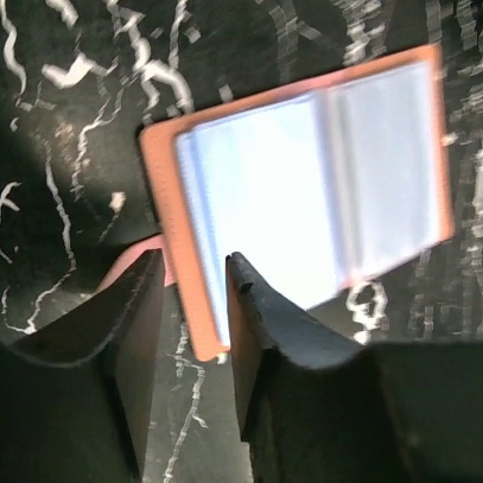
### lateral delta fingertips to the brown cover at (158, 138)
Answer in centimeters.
1.3 to the left

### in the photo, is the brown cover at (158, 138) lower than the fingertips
no

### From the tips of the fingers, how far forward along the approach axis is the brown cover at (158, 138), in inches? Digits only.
1.8

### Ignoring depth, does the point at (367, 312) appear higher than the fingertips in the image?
no

